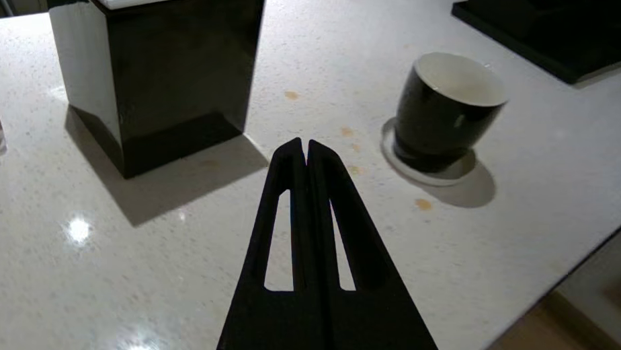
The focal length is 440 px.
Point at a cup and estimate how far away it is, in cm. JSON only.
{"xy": [445, 109], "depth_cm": 38.7}
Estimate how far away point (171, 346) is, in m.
0.281
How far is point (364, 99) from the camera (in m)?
0.533
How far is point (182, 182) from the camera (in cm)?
38.9
